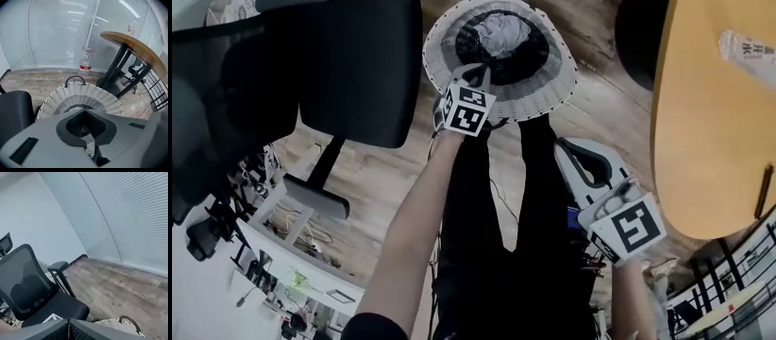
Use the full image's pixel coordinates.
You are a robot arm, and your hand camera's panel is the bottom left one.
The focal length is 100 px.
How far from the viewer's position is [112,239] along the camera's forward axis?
148.6cm

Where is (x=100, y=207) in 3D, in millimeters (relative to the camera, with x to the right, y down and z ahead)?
(229, -662, 1314)

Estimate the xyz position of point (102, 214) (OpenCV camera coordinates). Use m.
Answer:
(0.262, -0.582, 1.374)

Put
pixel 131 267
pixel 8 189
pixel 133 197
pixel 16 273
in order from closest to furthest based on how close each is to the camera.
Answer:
pixel 16 273 → pixel 133 197 → pixel 131 267 → pixel 8 189

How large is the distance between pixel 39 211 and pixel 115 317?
2.483m

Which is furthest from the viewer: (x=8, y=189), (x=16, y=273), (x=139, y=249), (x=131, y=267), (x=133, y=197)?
(x=8, y=189)

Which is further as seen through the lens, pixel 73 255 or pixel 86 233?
pixel 73 255

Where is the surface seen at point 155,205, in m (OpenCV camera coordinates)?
(0.612, -0.448, 0.744)

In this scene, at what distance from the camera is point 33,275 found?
0.822 metres

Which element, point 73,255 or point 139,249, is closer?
point 139,249

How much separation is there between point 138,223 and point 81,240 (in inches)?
61.77

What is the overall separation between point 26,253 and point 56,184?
5.589 ft

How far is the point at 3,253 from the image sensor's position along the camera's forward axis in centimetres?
82.2

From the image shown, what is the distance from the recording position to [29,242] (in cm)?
210.9

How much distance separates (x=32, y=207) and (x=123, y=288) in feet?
8.042

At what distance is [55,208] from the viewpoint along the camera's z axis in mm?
2260

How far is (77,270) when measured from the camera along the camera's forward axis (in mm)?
2247

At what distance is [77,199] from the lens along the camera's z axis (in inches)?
63.23

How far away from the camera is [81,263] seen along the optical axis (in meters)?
2.470

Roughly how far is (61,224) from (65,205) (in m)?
0.485

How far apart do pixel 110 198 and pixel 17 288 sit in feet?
4.447

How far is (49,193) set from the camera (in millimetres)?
2175

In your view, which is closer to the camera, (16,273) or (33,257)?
(16,273)
